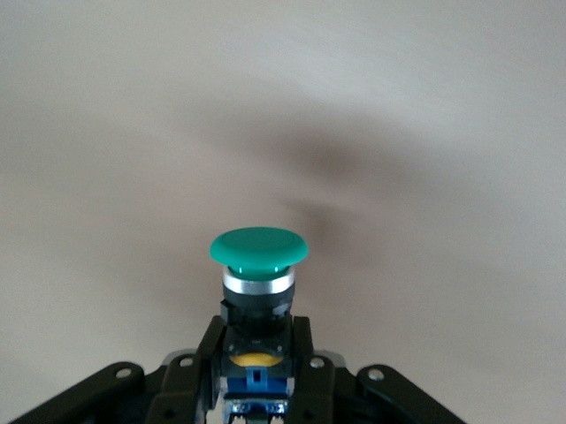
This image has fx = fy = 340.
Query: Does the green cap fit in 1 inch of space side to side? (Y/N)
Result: N
